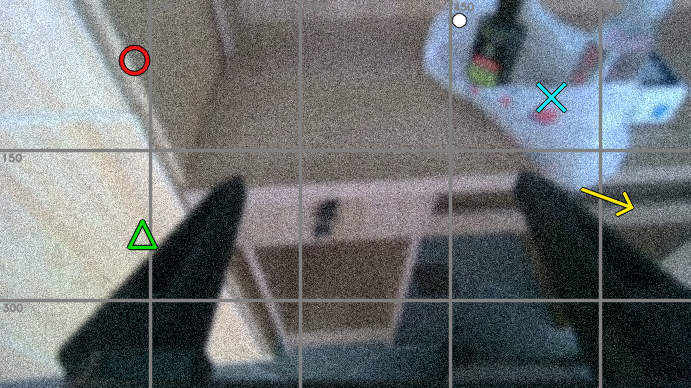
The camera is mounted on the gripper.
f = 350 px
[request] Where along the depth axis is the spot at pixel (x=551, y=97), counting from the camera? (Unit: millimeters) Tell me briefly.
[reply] Looks like 388 mm.
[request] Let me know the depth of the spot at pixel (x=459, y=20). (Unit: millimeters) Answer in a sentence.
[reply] The camera is 551 mm from the spot at pixel (x=459, y=20).
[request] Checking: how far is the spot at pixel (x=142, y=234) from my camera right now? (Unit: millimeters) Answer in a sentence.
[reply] I'd estimate 471 mm.
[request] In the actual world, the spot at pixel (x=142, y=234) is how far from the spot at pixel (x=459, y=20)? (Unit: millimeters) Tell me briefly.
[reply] 563 mm
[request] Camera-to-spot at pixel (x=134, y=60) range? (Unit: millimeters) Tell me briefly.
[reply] Roughly 324 mm from the viewpoint.
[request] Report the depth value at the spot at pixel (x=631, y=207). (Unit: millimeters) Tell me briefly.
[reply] 545 mm or so.
